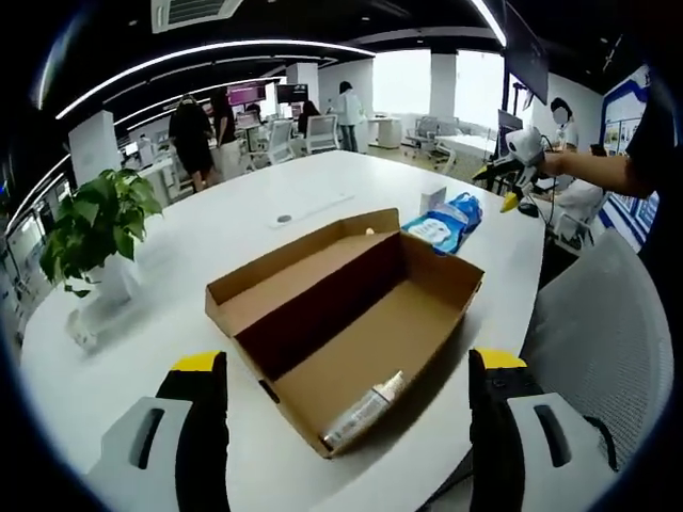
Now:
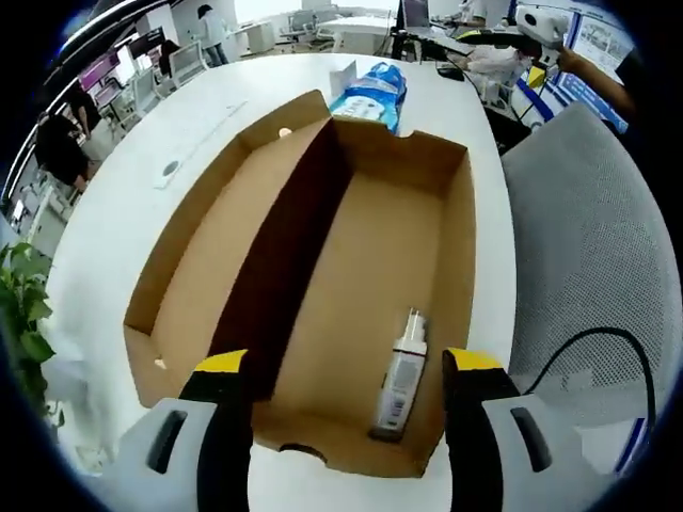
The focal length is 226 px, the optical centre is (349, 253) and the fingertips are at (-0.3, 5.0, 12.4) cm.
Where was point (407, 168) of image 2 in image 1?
[440, 281]
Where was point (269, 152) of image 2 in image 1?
[351, 241]
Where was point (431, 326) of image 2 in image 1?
[407, 389]
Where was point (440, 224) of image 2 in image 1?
[449, 328]
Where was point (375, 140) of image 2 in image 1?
[422, 255]
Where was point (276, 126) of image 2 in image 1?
[366, 225]
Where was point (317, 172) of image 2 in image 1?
[376, 265]
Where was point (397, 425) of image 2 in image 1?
[341, 437]
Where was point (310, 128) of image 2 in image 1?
[383, 235]
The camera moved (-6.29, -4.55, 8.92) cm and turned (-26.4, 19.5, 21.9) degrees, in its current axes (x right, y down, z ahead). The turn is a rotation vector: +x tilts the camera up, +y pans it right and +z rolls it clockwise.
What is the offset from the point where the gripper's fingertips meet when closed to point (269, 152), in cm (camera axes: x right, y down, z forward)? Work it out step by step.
In image 1: (351, 241)
Lens distortion: too large to triangulate
Depth by eye ≈ 24.3 cm
Right of the camera ≈ -9.8 cm
Down from the camera ≈ -12.4 cm
Offset = (right, down, depth) - fingertips = (-9.8, -12.4, 24.3) - (-0.3, 5.0, 12.4) = (-9.5, -17.4, 11.9) cm
Between the fingers? no
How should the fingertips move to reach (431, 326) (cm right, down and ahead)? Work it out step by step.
In image 1: (407, 389)
Lens distortion: too large to triangulate
Depth by eye ≈ 19.0 cm
Right of the camera ≈ 7.6 cm
Down from the camera ≈ 6.7 cm
Offset = (right, down, depth) - fingertips = (7.6, 6.7, 19.0) - (-0.3, 5.0, 12.4) = (7.9, 1.7, 6.6) cm
Between the fingers? no
